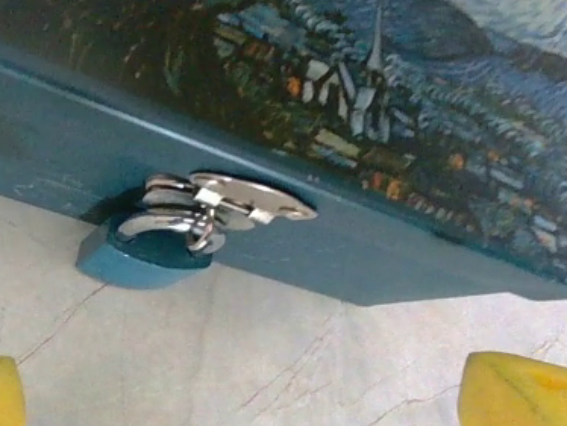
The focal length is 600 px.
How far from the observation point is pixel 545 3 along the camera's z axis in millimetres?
135

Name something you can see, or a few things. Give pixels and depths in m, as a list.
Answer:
- tin (216,23): 0.086 m
- padlock (140,255): 0.122 m
- small silver hasp (241,199): 0.097 m

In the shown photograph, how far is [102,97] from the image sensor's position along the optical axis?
0.07 meters

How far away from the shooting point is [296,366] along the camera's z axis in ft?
0.56

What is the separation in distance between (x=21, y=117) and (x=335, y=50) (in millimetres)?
51

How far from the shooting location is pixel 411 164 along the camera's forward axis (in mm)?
103

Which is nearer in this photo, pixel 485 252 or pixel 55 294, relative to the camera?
pixel 485 252

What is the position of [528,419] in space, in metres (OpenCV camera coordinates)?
(0.030, 0.025, 0.079)

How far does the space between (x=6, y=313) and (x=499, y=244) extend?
0.342 feet

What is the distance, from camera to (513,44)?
0.12m

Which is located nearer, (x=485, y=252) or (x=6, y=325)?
(x=485, y=252)

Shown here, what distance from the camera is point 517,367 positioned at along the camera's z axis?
87 millimetres

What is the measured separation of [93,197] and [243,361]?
6.4cm

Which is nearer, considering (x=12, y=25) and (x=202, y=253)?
(x=12, y=25)

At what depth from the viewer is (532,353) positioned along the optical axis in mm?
224

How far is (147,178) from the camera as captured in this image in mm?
104

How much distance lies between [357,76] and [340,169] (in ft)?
0.06

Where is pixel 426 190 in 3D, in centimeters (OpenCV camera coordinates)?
(2.4, -0.4, 10.3)
